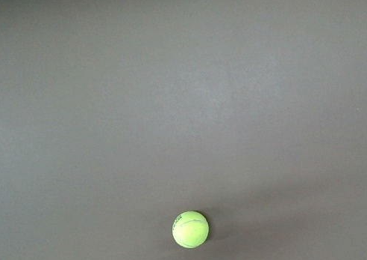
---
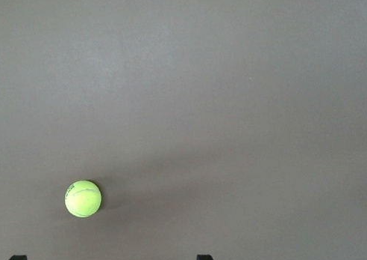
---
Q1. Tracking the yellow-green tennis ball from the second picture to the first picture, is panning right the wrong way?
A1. no

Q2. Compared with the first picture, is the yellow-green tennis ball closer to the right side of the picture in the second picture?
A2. no

